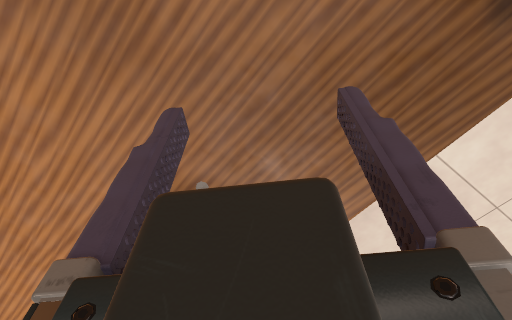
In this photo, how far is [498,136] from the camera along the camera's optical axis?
56.95 inches

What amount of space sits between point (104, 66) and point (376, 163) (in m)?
0.399

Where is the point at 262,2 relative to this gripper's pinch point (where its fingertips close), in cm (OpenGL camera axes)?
(0.5, 15.7, -19.5)

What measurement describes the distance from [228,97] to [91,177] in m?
0.269

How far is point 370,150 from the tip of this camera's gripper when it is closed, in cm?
7.0

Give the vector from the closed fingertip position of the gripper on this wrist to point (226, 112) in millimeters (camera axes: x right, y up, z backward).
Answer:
(-44, 42, -274)

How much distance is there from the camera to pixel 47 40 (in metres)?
0.385

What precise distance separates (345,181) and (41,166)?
1.605ft

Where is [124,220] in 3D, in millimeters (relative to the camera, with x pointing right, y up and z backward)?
(-41, -19, -96)

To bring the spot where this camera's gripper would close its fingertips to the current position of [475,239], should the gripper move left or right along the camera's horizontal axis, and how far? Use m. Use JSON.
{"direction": "right", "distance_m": 0.049}

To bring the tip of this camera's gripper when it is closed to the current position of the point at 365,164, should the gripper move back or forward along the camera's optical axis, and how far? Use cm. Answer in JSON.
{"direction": "back", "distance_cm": 4.7}

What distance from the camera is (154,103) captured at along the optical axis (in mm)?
433

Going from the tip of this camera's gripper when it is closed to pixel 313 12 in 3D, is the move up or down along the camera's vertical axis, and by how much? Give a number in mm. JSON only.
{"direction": "up", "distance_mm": 149}

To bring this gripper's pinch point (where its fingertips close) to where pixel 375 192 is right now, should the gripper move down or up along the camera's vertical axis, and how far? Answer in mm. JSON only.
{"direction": "down", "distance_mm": 37}

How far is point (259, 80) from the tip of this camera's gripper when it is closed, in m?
0.260

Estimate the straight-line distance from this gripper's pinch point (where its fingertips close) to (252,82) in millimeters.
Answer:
261

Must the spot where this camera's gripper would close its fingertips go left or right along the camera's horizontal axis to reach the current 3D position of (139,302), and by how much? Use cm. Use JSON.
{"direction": "left", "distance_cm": 1.6}

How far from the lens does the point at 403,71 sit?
408 millimetres

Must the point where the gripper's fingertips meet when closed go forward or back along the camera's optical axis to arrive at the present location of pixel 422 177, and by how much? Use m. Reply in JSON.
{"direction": "back", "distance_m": 0.073}

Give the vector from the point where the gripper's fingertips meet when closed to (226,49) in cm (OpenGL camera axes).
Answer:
(-4.0, 11.3, -22.5)
